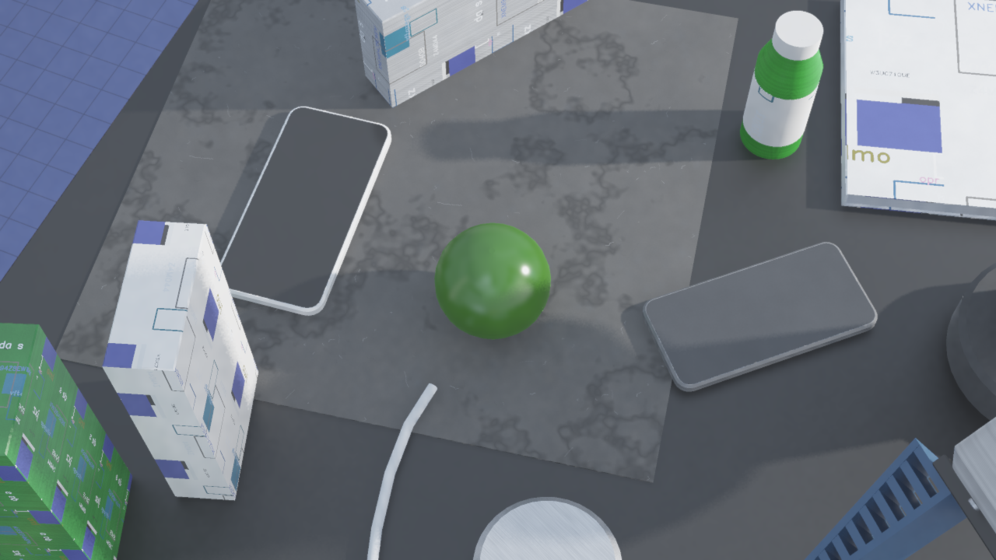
To grasp the bottle at <783, 87>, what opening width is needed, in meters? Round it. Digits only.
0.04
Roughly how long would you say the phone at <758, 316> is, in meters? Round it. Digits only.
0.14
Quick check: width of the ball at <492, 281>, in meters? Round it. Digits only.
0.07
distance camera the phone at <758, 316>
[meters] Round it. Digits only.
0.88
